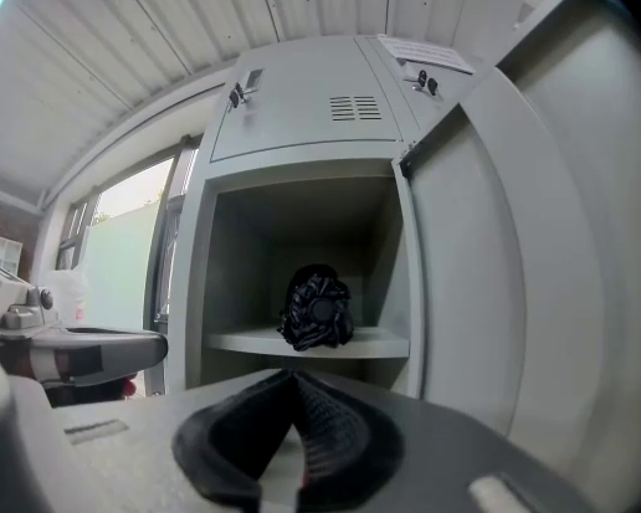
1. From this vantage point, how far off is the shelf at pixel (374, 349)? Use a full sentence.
The camera is separated from the shelf at pixel (374, 349) by 8.3 inches.
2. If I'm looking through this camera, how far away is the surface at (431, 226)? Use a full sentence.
The camera's distance to the surface at (431, 226) comes out to 6.7 inches.
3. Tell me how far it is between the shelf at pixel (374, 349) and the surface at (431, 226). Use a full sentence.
distance from the shelf at pixel (374, 349) to the surface at (431, 226) is roughly 6.0 inches
